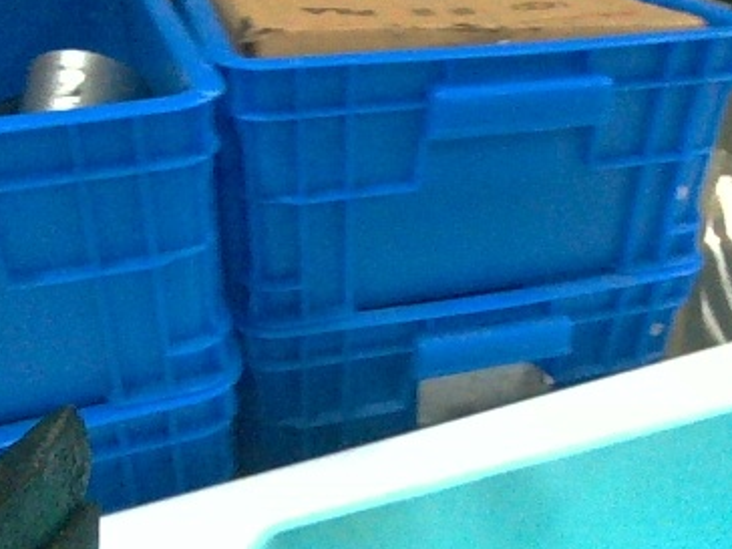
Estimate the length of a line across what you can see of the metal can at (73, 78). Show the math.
Actual span ≈ 6.9 cm
Edges: (26, 84), (132, 72)
Apparent span = √((132 − 26)² + (84 − 72)²) = 107 px
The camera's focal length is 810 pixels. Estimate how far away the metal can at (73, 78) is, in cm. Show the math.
Distance = focal length × actual span ÷ apparent span = 810 × 6.9 ÷ 107 = 52.2 cm
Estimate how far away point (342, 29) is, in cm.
43.4
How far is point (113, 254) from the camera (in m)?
0.37
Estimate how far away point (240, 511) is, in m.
0.42
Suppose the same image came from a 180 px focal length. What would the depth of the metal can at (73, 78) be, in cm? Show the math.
Distance = focal length × actual span ÷ apparent span = 180 × 6.9 ÷ 107 = 11.6 cm
